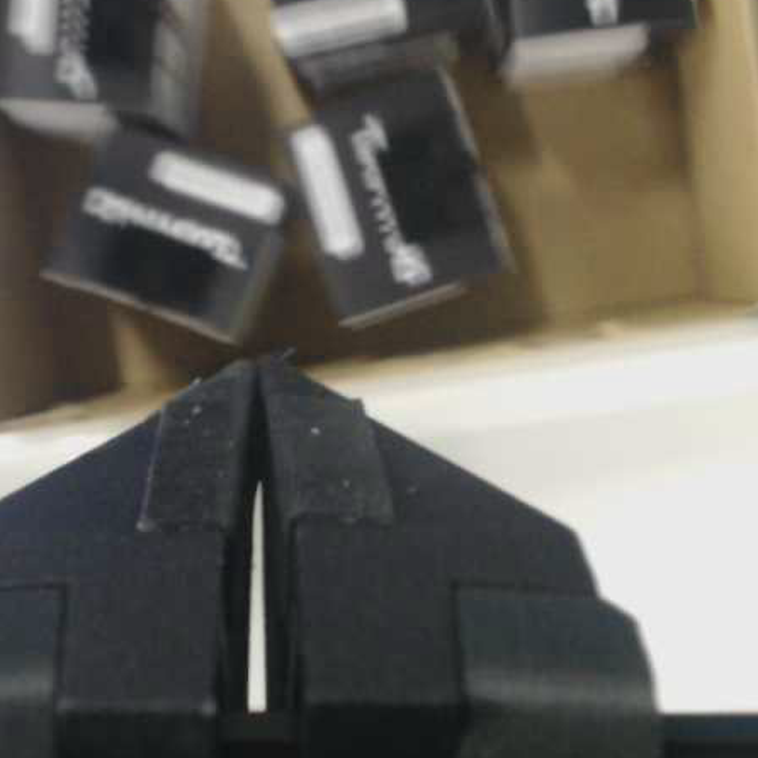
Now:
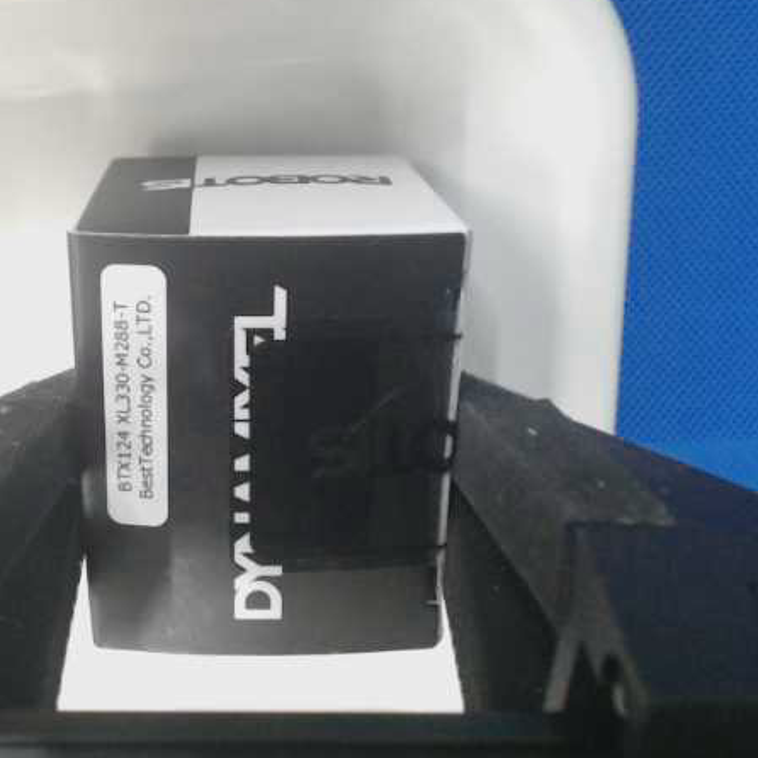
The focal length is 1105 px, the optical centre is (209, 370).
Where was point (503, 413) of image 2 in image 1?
on the gripper
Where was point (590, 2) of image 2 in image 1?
out of view
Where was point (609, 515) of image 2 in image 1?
on the gripper
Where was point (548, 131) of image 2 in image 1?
out of view
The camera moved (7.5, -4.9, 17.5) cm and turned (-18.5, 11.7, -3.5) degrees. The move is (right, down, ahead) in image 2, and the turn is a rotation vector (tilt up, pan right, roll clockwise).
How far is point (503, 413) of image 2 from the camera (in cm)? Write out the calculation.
In image 1: it moves with the camera, so can't triangulate
Depth by eye ≈ 12.4 cm
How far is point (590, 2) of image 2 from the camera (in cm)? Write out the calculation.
In image 1: out of view, so can't triangulate
Depth by eye ≈ 15.2 cm
